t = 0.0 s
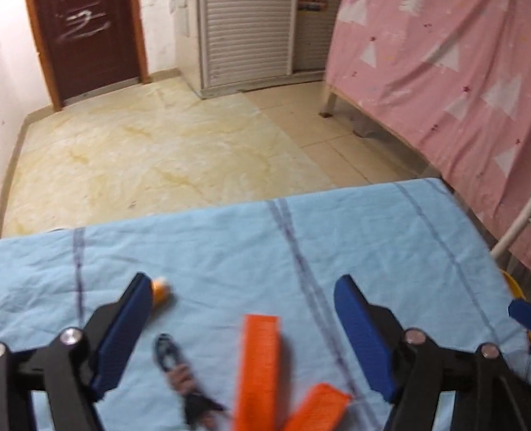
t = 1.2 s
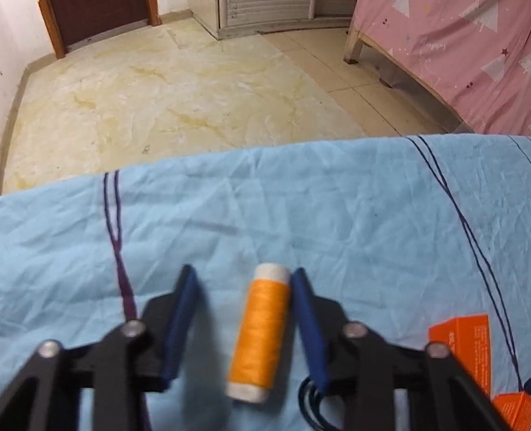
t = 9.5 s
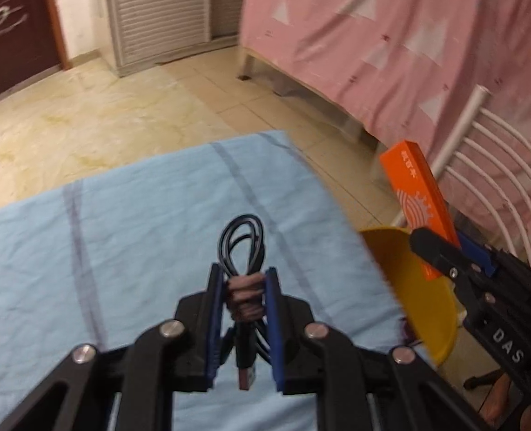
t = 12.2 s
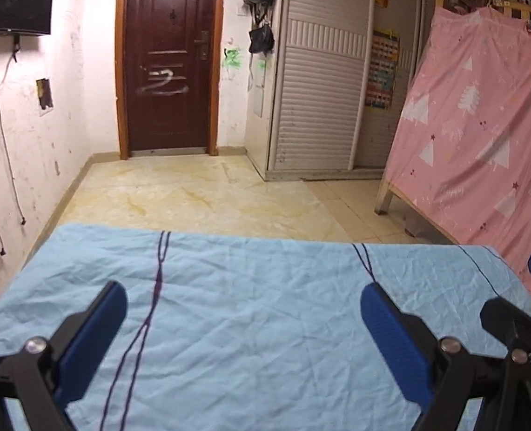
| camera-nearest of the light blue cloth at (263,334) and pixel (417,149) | the light blue cloth at (263,334) |
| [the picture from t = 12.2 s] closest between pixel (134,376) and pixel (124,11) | pixel (134,376) |
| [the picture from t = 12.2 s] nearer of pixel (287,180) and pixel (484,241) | pixel (484,241) |
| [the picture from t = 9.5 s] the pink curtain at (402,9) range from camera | 898 mm |
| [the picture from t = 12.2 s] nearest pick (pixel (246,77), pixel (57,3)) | pixel (57,3) |
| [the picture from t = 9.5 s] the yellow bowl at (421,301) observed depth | 424 mm |
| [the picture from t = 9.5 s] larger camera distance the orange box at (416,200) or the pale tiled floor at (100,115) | the pale tiled floor |
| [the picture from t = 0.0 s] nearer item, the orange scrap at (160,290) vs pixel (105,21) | the orange scrap at (160,290) |
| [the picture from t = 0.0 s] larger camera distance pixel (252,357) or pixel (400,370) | pixel (252,357) |
